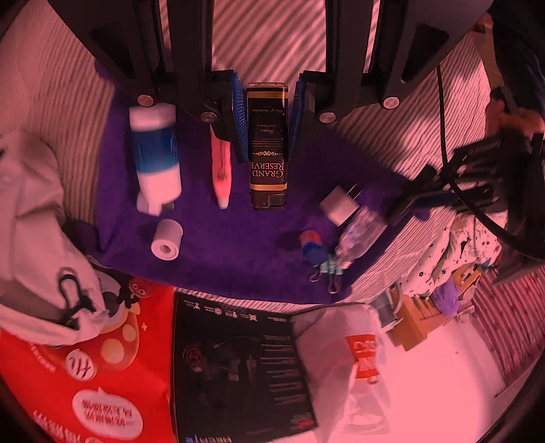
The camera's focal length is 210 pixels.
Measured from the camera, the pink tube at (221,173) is 17 cm away.
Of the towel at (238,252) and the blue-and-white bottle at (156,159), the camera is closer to the blue-and-white bottle.
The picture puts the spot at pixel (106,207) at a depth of 15 cm.
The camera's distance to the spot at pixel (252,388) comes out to 21 cm.
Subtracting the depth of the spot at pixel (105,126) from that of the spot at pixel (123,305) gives 8 cm.
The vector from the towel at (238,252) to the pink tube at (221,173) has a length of 11 cm.
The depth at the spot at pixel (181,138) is 16 cm.
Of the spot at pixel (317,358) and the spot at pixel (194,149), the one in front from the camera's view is the spot at pixel (194,149).
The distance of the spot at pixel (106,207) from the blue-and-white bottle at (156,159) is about 7 cm.
